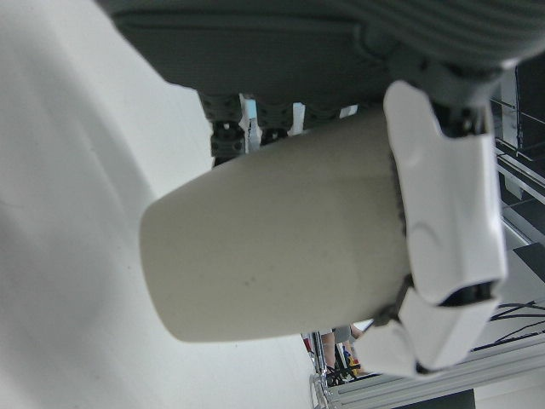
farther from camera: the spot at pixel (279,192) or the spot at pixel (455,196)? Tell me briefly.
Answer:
the spot at pixel (279,192)
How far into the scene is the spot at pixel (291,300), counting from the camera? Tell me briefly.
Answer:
0.106 meters, roughly.
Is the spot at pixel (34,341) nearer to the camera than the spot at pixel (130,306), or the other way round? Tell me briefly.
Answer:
Looks like the spot at pixel (34,341).
